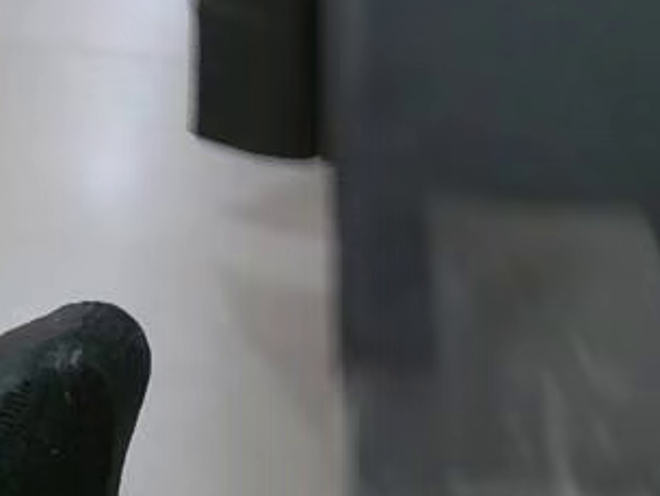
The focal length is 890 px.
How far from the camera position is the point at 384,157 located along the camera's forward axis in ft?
0.791

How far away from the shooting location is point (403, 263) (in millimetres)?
215

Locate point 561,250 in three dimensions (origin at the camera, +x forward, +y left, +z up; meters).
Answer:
(0.222, -0.059, -0.001)

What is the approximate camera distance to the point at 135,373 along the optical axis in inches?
3.93

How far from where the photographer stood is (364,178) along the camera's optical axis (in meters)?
0.236

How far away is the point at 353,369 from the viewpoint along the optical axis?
202mm

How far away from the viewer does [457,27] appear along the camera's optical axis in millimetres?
280

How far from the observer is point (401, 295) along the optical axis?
209 millimetres

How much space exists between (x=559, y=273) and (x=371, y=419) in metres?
0.061

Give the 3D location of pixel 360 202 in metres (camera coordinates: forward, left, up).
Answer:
(0.229, -0.008, 0.012)

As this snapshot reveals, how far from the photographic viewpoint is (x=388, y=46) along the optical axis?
0.275 m

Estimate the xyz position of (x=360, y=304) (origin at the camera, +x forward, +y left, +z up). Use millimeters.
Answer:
(208, -7, -13)

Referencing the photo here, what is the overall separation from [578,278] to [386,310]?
0.050 meters

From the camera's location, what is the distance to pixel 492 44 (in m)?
0.275
